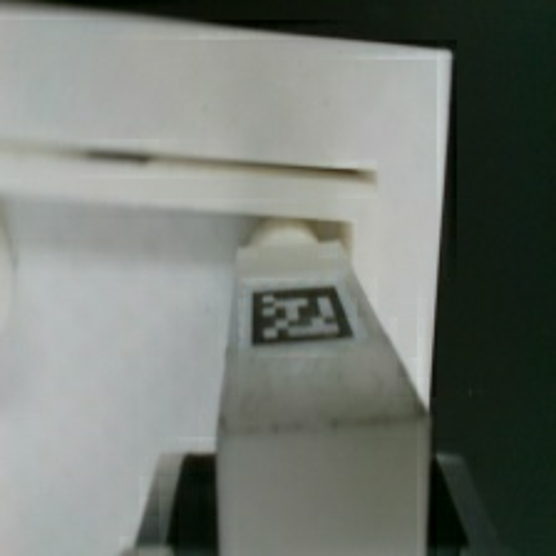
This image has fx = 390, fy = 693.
farther target (the surface at <80, 532>, the surface at <301, 100>) - the surface at <80, 532>
farther target (the surface at <420, 150>, the surface at <197, 249>) - the surface at <197, 249>
est. distance the surface at <103, 331> to the surface at <80, 532> - 49 millimeters
the surface at <529, 127> to the surface at <16, 529> straight line - 215 millimeters
point-to-point distance the surface at <301, 100>–the surface at <420, 150> - 36 millimeters
